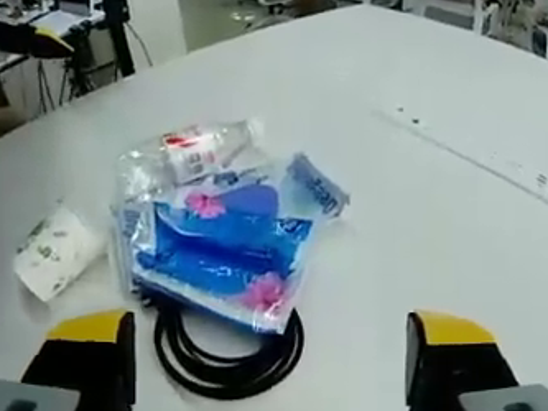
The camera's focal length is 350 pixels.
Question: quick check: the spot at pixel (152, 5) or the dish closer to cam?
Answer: not in view

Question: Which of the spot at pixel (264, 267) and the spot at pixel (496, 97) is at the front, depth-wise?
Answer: spot at pixel (264, 267)

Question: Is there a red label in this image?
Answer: yes

